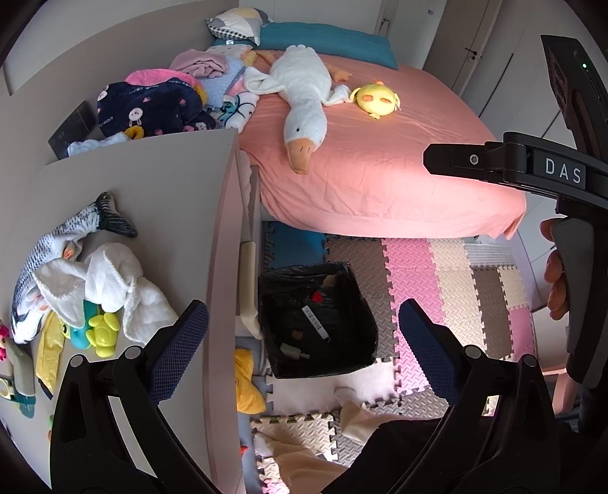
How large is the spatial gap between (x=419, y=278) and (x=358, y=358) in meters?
0.55

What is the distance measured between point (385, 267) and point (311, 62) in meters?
1.00

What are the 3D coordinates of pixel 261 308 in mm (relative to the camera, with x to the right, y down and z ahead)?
(-137, 208, 714)

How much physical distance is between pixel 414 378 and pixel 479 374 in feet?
3.39

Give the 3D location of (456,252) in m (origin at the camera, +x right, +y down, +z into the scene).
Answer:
(0.871, 0.059, 1.150)

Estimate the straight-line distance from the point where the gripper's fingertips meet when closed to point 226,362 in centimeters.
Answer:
18.0

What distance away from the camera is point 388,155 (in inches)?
30.24

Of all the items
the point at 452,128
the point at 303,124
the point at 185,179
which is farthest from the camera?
the point at 452,128

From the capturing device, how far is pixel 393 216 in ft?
3.12

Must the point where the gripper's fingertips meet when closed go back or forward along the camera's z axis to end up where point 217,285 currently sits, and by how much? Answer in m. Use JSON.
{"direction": "forward", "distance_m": 0.094}

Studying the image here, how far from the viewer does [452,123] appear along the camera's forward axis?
3.340 ft

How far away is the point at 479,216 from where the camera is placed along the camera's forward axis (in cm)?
95.7

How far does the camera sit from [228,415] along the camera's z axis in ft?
0.70

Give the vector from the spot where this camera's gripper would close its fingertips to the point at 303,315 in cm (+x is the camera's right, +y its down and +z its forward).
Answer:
(-0.6, 24.6, 74.8)

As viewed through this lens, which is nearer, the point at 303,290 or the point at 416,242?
the point at 303,290

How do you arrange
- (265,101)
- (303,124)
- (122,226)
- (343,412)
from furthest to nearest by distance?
(265,101) > (343,412) > (303,124) > (122,226)

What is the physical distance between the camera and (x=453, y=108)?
1.15 metres

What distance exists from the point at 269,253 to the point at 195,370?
0.88m

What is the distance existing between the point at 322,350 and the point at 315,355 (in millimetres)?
33

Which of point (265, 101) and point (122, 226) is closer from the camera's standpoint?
point (122, 226)

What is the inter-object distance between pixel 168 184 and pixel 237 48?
1390mm

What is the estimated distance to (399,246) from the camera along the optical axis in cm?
111.7

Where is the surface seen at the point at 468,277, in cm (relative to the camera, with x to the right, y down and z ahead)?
(92.2, 20.0, 108.1)

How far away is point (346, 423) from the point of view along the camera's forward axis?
0.64 m

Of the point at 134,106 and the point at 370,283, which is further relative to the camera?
the point at 370,283

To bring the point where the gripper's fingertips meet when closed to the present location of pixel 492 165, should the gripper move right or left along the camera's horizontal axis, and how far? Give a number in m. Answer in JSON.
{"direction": "right", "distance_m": 0.084}

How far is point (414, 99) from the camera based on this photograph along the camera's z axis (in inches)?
42.55
